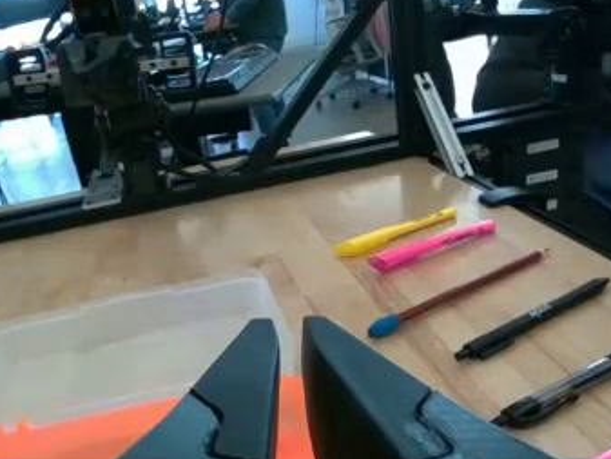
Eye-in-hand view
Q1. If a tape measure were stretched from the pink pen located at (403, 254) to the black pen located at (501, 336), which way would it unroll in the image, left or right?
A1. right

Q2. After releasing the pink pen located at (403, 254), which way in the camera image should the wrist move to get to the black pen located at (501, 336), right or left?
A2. right

